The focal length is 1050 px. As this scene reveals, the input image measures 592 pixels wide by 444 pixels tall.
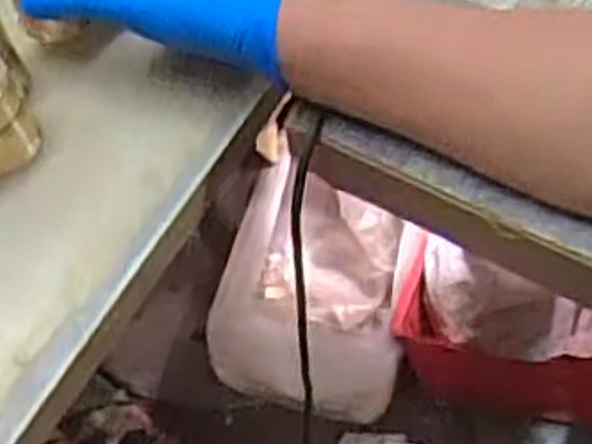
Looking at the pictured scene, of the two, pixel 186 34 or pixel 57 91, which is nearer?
pixel 186 34

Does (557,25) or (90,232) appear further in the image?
(90,232)

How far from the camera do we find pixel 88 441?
1268mm

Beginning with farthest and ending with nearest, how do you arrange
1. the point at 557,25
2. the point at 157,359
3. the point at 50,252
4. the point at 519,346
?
the point at 157,359 → the point at 519,346 → the point at 50,252 → the point at 557,25

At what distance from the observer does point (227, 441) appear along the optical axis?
1.266 meters

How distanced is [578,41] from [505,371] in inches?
27.83

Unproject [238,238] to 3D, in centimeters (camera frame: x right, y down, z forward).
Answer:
(-6.9, 1.9, 129.7)

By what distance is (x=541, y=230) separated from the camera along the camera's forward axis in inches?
20.14

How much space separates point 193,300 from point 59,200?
77.3 cm

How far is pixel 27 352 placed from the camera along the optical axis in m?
0.510

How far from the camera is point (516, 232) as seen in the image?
517 millimetres

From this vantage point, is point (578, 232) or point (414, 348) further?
point (414, 348)

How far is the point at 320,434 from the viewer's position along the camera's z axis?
1244 mm

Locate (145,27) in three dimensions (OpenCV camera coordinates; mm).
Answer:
(-76, -98, 538)

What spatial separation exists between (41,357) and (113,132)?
0.134 m

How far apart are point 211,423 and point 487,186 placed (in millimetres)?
827

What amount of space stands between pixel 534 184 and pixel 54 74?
0.272 meters

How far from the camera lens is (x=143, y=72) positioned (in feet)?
1.926

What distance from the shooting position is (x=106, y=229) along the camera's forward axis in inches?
21.55

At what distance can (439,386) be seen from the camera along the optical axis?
3.917 ft

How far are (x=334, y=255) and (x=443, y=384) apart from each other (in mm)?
203

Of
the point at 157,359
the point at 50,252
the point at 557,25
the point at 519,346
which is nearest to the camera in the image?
the point at 557,25

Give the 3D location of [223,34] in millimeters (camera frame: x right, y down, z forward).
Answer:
(-36, -94, 531)
